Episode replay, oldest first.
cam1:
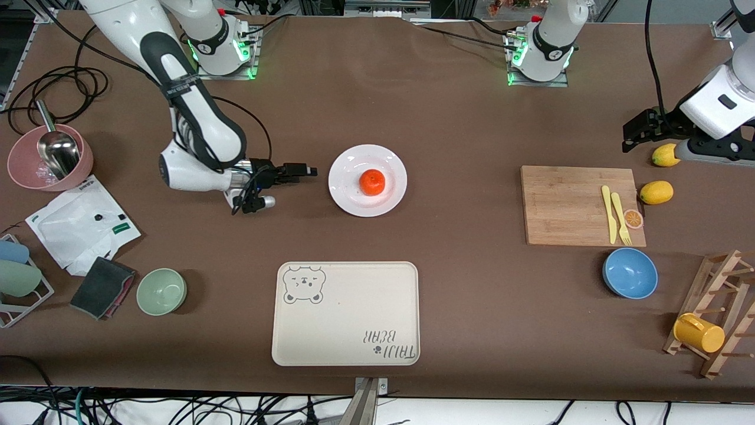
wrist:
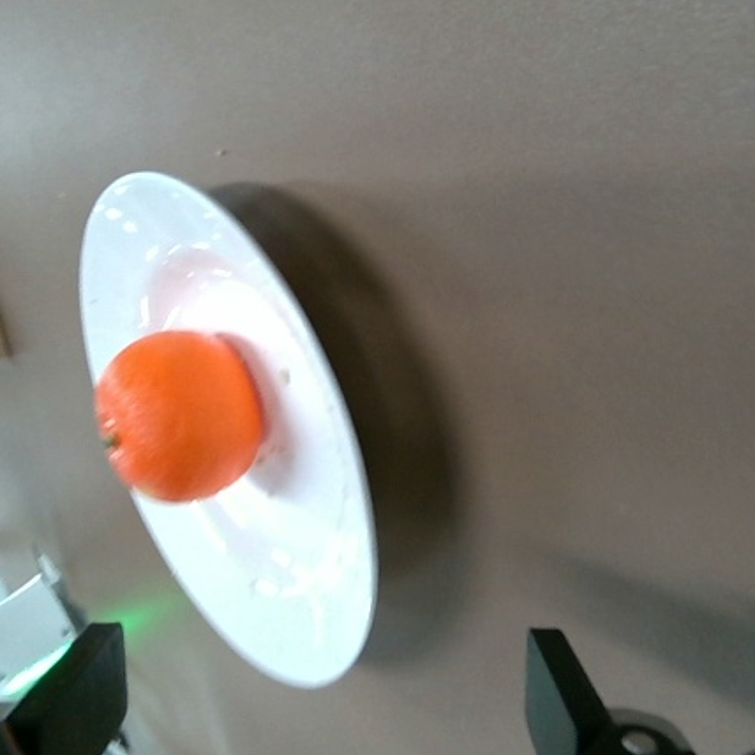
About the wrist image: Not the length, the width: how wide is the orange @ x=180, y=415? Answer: around 0.061 meters
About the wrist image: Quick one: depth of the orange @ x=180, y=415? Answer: around 0.256 meters
